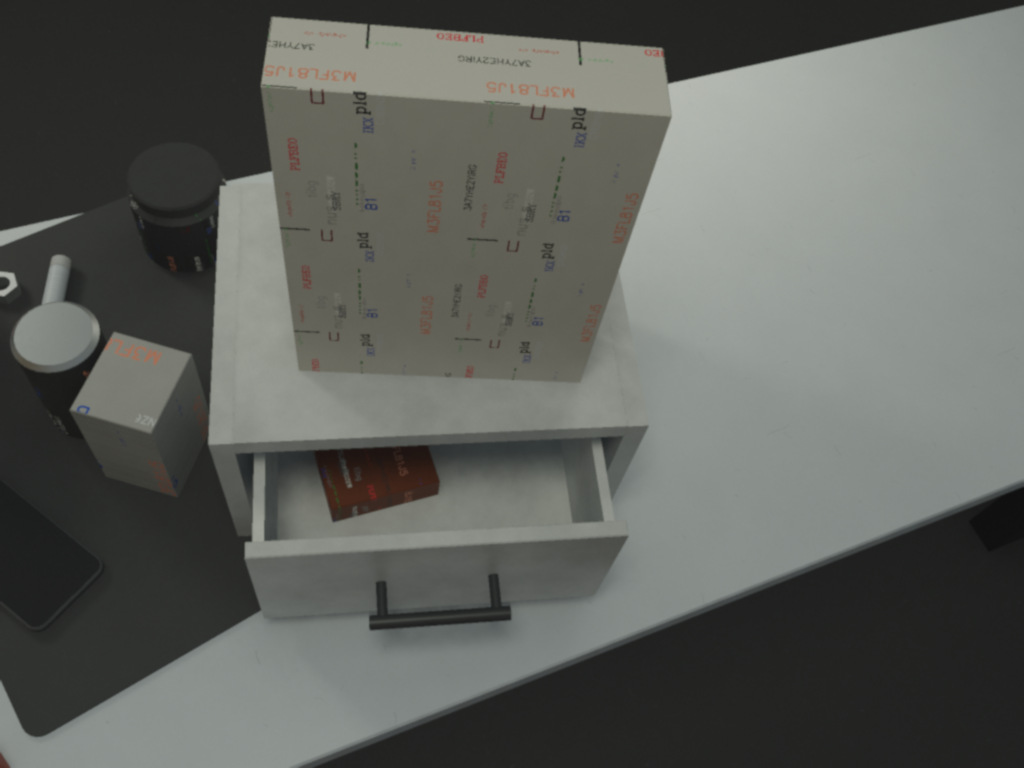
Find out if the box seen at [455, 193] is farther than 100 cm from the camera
no
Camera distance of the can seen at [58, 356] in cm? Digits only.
77.4
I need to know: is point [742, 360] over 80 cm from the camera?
yes
